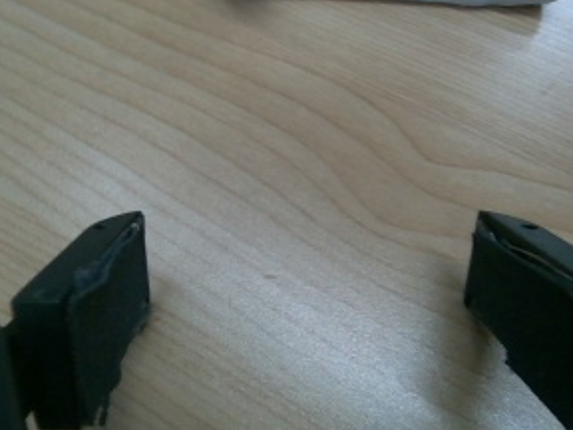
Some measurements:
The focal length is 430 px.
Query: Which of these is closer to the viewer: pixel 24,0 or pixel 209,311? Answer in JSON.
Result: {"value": "pixel 209,311"}
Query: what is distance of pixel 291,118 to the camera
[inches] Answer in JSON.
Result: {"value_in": 5}
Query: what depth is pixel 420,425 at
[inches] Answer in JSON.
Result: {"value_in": 4}
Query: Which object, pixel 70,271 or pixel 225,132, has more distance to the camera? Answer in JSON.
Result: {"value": "pixel 225,132"}
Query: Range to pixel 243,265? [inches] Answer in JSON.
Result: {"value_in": 4}
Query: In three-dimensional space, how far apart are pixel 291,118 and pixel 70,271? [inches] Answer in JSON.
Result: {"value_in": 3}
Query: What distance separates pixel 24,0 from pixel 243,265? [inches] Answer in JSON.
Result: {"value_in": 5}
